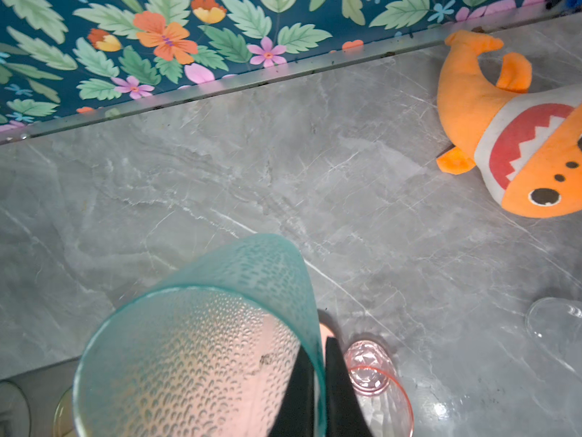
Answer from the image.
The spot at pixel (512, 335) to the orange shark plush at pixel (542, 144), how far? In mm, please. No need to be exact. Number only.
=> 210
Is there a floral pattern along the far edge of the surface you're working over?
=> Yes
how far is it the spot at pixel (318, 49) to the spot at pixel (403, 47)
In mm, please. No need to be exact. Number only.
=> 125
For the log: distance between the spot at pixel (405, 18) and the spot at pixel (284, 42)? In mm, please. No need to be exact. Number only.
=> 170
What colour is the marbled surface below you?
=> Grey
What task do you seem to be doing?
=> Handling a teal cup
